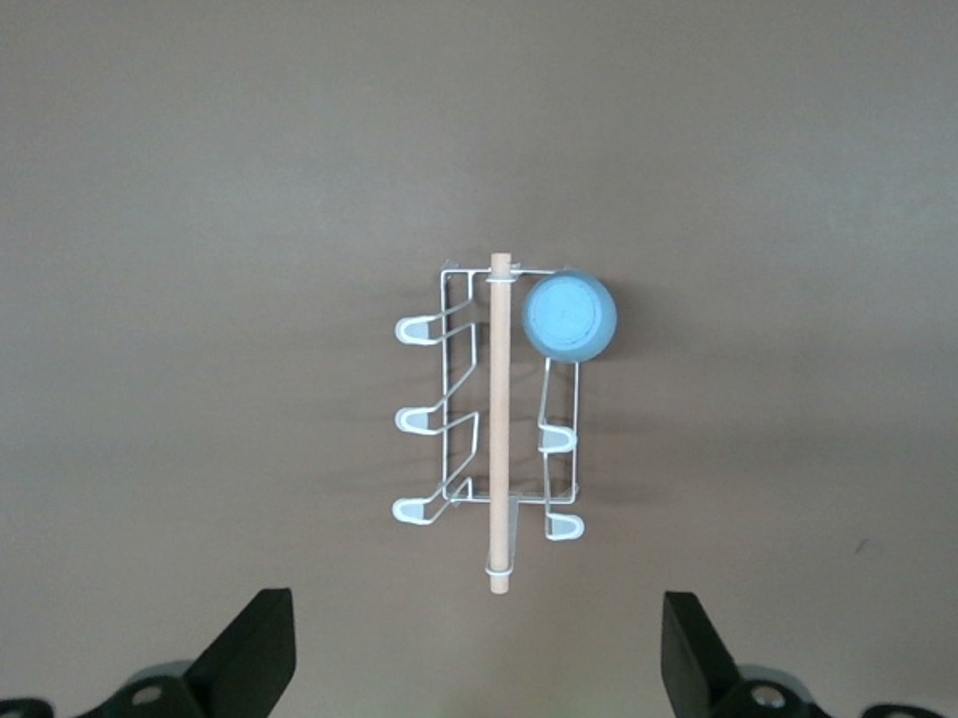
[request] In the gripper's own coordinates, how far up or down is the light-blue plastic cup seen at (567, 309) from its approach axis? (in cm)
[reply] Shift 9.6 centimeters up.
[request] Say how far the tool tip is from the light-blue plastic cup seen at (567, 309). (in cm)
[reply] It measures 30.7 centimeters.
